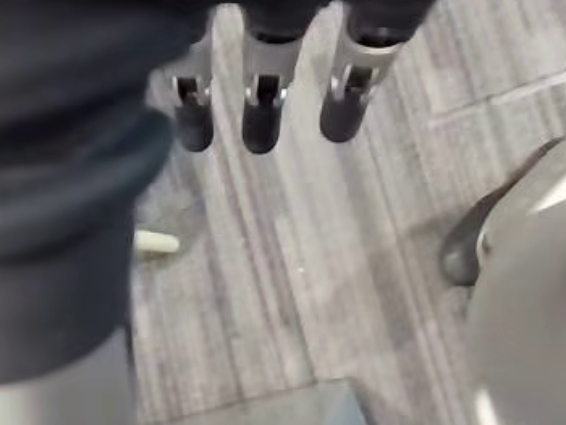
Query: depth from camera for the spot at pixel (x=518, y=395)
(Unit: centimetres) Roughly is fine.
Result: 17
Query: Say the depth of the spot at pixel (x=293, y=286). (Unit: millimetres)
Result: 589
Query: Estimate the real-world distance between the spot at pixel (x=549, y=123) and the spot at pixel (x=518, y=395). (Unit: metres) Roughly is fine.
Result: 0.43
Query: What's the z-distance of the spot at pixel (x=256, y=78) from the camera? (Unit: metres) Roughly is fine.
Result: 0.15
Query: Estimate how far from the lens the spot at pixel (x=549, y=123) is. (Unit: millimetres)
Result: 524
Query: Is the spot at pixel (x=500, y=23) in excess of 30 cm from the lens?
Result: yes
